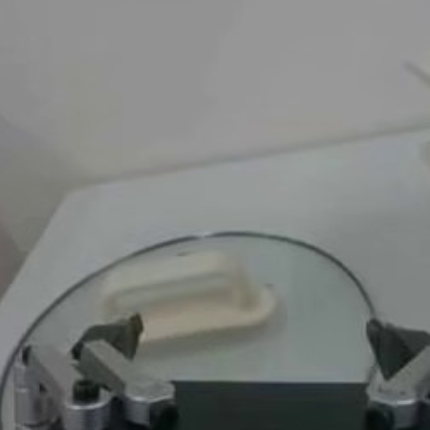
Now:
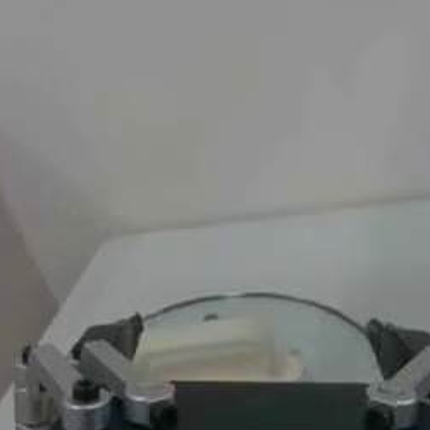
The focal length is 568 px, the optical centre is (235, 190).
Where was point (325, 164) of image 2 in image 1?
[291, 103]
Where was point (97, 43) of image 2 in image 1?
out of view
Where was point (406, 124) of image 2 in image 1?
[372, 59]
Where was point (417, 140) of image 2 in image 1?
[382, 74]
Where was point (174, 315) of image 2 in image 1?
[146, 256]
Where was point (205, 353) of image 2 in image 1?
[177, 288]
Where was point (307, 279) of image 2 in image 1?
[276, 216]
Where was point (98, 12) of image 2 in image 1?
out of view
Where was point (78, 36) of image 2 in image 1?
out of view
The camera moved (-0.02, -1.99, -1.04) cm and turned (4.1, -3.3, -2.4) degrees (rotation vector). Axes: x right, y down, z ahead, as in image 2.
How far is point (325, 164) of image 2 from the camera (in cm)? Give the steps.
Same point in image 1: (291, 103)
Lens distortion: small
Corrected for the turn = (291, 103) rotated by (-4.1, 3.3, 2.4) degrees = (326, 147)
Shift in y = 147 - 164 = -17 px
Pixels from centre = 147 - 190 = -43 px
Depth = (focal length × move down - pixels from centre × move ahead) / shift = (568 × (-1.99) - (-43) × (-1.04)) / (-17) = (-1130.32 - 44.72) / (-17) = -1175.04 / (-17) = 69.1 cm
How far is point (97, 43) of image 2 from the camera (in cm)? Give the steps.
Same point in image 1: out of view, so can't triangulate
Depth by eye ≈ 65.7 cm
